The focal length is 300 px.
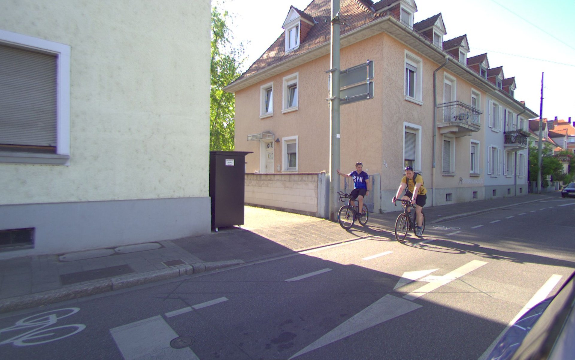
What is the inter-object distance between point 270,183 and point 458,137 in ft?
38.9

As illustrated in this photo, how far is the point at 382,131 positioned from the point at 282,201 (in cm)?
495

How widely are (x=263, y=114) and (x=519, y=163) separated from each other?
22940 mm

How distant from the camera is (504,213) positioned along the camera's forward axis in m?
13.0

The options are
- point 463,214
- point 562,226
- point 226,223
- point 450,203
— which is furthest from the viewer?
point 450,203

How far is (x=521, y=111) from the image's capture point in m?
26.1

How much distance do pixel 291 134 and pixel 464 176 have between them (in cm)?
1068

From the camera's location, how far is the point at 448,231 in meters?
8.56

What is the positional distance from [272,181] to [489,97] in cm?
1792

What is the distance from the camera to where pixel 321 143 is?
14747mm

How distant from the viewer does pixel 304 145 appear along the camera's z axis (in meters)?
15.6

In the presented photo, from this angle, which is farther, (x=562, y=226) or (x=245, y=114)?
(x=245, y=114)

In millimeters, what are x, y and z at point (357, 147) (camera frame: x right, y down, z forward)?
(3238, -1222, 13077)

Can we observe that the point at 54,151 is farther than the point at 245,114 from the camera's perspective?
No

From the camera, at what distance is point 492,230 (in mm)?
8827

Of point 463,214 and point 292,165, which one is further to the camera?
point 292,165

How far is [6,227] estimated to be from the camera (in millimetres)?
4862

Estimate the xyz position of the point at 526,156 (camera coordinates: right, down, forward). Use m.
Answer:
(22.40, -1.81, 27.46)

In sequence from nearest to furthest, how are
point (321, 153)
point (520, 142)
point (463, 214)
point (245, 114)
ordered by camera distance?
point (463, 214) → point (321, 153) → point (245, 114) → point (520, 142)

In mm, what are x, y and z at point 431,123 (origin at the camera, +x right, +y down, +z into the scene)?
(7436, -2566, 14912)

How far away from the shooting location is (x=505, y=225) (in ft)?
32.3

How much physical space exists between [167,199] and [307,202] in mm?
5271

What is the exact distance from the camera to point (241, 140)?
20.4 meters
